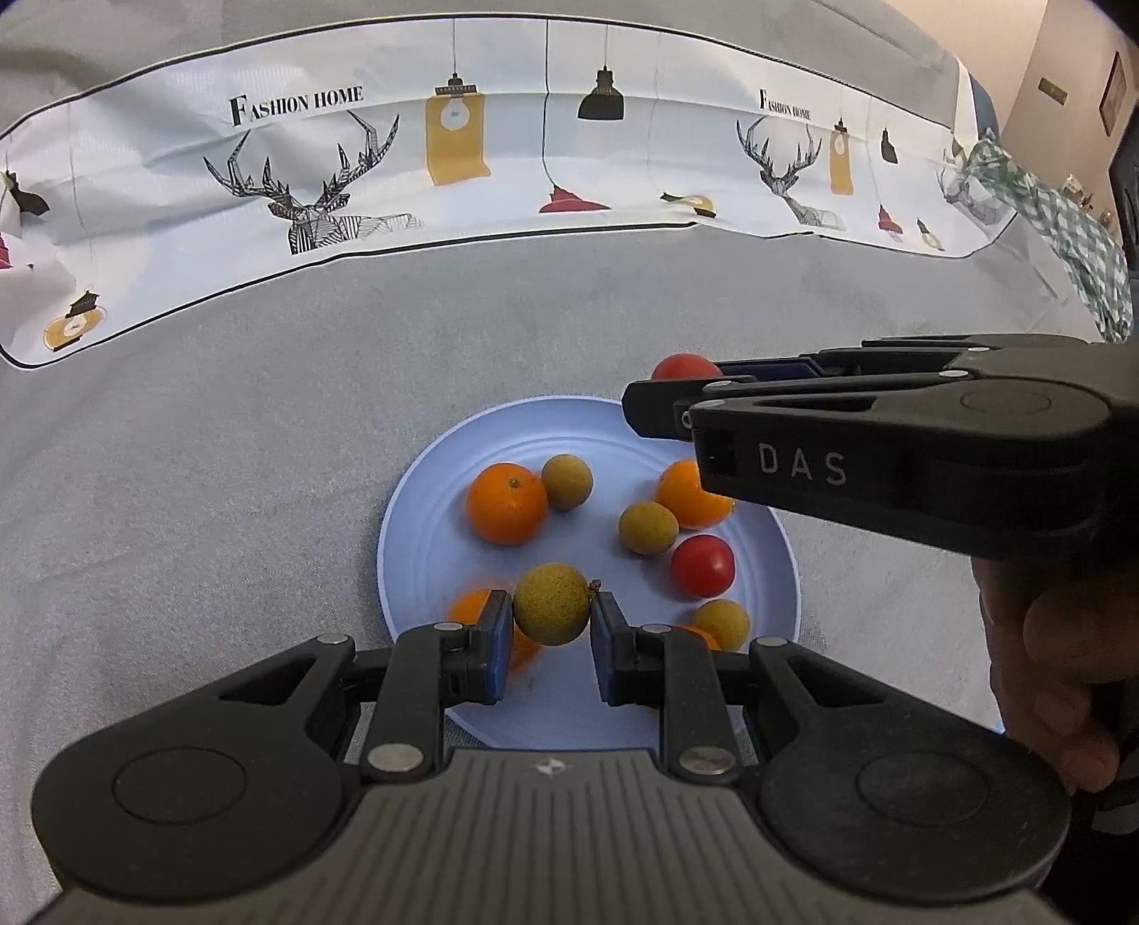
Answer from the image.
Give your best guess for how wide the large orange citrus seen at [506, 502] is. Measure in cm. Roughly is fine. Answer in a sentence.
The estimated width of the large orange citrus seen at [506, 502] is 4 centimeters.
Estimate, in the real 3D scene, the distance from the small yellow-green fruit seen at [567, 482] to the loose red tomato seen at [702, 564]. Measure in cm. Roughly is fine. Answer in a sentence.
The distance from the small yellow-green fruit seen at [567, 482] to the loose red tomato seen at [702, 564] is 8 centimeters.
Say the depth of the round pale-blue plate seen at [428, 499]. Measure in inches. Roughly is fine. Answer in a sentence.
The z-distance from the camera to the round pale-blue plate seen at [428, 499] is 10 inches.
